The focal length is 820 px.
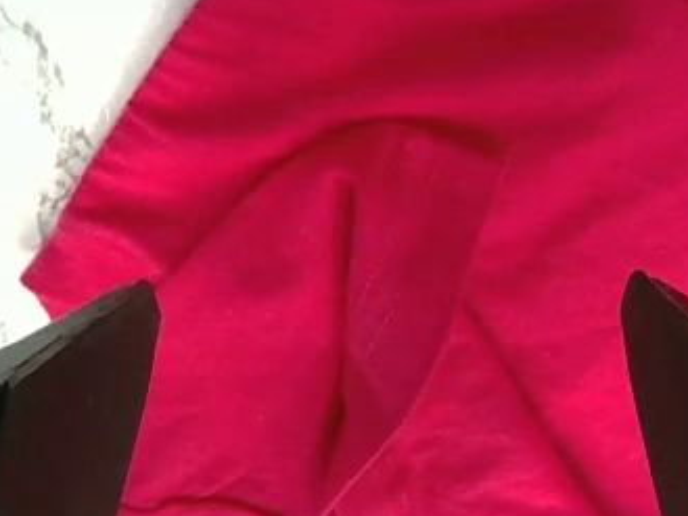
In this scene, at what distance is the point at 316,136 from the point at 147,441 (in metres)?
0.111

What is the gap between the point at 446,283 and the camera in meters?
0.200

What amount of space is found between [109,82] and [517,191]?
9.7cm

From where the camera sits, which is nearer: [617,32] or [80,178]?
[617,32]

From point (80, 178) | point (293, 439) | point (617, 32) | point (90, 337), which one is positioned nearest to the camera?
point (90, 337)

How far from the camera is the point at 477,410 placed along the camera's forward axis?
0.242 metres

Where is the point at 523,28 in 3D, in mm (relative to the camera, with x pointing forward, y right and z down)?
(167, 38, -48)

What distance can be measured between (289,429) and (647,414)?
0.420ft

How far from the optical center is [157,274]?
20.6cm

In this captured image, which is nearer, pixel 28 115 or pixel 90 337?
pixel 90 337

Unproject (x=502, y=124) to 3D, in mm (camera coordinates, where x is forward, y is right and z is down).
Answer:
(182, 36, -30)

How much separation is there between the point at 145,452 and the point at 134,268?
66 mm

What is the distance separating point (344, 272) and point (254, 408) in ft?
0.195

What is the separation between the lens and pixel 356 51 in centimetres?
16.9

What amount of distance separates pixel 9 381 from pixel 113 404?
3.3cm

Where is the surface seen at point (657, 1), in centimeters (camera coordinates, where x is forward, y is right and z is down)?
(16.3, 6.5, -5.3)

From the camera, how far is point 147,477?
0.253 metres

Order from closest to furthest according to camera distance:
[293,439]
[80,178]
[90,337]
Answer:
[90,337] < [80,178] < [293,439]

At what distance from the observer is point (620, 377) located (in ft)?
0.773

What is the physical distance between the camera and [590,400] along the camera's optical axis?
0.793 ft

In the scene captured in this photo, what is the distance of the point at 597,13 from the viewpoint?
165 mm

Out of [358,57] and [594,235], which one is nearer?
[358,57]

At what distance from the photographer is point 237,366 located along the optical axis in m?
0.225
